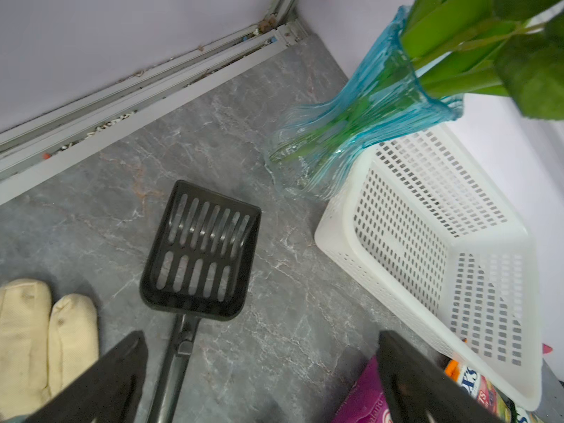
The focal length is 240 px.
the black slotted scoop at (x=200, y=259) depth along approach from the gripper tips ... 14.4 cm
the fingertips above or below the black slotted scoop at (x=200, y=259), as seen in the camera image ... below
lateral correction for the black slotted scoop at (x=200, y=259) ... left
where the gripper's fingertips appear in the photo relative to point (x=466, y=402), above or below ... above
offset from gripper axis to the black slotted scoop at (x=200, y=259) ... left 6.3 cm / down 7.5 cm
